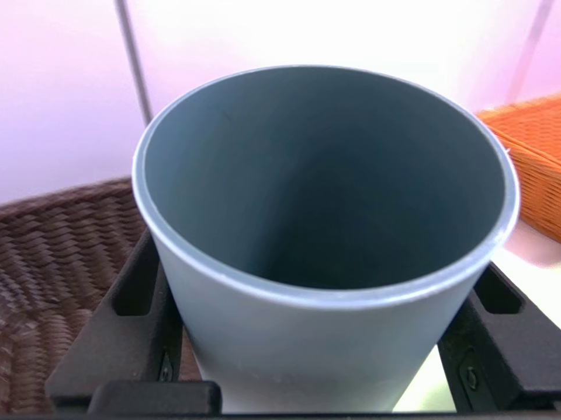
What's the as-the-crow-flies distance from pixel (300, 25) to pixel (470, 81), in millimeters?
Approx. 220mm
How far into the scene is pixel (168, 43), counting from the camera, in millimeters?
Approx. 259mm
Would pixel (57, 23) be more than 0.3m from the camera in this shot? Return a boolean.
False
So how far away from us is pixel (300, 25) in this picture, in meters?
Approx. 0.293m
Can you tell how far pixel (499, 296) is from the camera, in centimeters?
Approx. 9.1cm
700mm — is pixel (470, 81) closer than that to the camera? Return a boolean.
True
